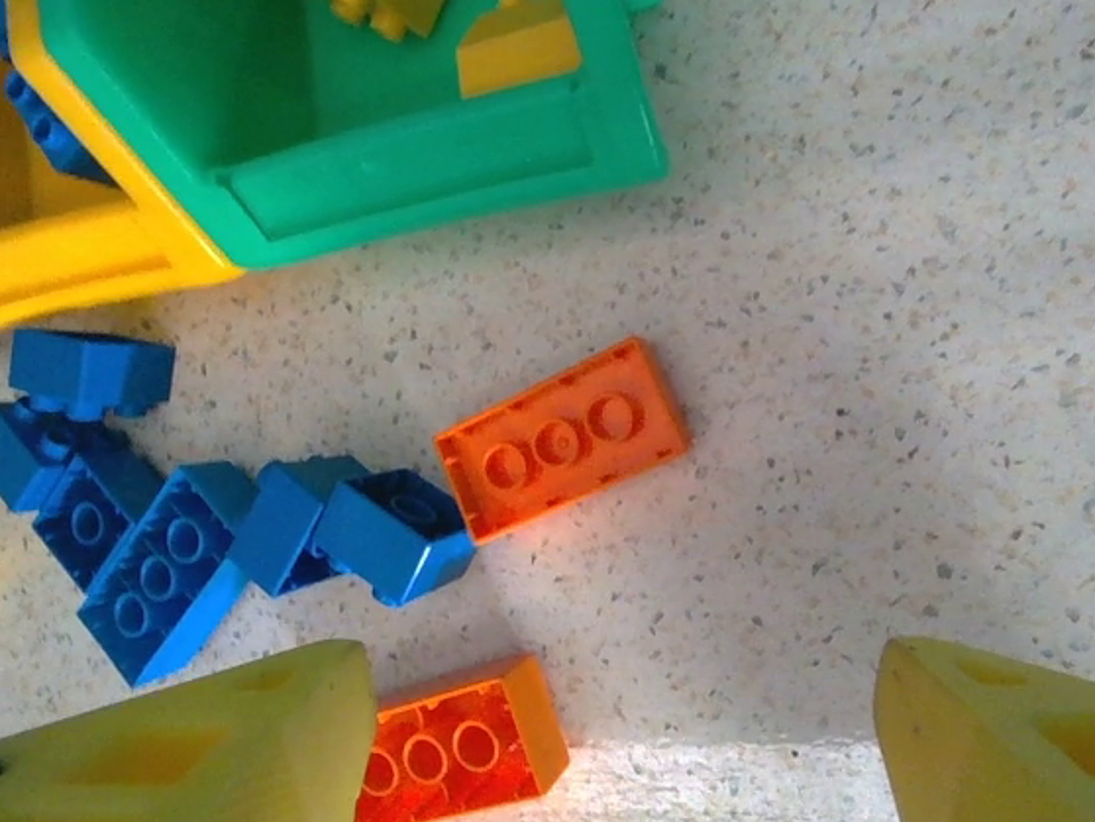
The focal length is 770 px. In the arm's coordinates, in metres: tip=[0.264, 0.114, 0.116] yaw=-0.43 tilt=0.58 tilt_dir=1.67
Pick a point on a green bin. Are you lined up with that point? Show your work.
Green bin: pixel (373, 150)
Spot straight below the gripper: (752, 540)
Offset right in the picture ≈ -0.079 m
Offset up in the picture ≈ 0.094 m
Picture right, in the arm's axes = (cos(yaw), sin(yaw)) = (cos(-0.43), sin(-0.43)) = (0.909, -0.417)
Picture up, in the arm's axes = (-sin(yaw), cos(yaw)) = (0.417, 0.909)
Move = offset right × picture right + offset up × picture up = -0.079 × (0.909, -0.417) + 0.094 × (0.417, 0.909) = (-0.033, 0.118) m
Goal = tip + move = (0.264, 0.114) + (-0.033, 0.118) = (0.231, 0.232) m
Distance to move = √((-0.033)² + 0.118²) = 0.123 m
Lined up (within 0.02 m)? 0.123 ≥ 0.02, so no
